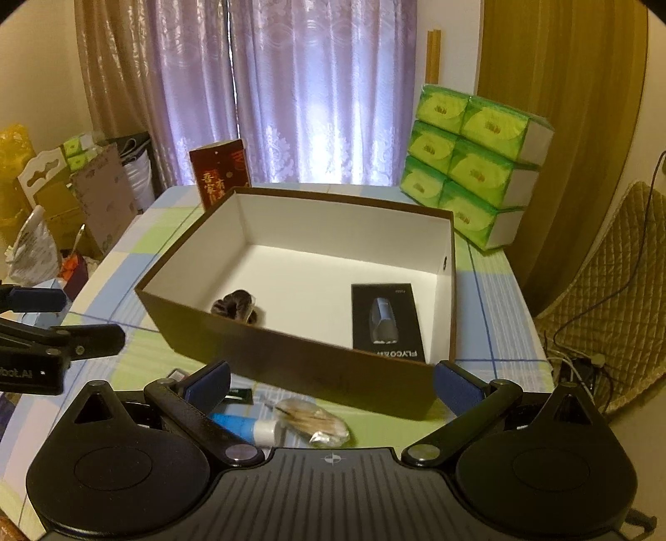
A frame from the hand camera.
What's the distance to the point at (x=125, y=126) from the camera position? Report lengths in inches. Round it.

It's roughly 54 in from the lens.

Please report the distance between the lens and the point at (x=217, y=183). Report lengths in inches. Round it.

The camera is 21 in from the point at (x=217, y=183).

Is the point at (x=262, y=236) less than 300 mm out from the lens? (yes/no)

no

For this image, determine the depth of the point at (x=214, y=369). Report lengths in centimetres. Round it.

Looks like 11 cm.

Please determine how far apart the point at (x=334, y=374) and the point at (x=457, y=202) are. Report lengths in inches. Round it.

Roughly 16 in.

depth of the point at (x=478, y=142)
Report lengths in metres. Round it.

Estimated at 0.45 m.

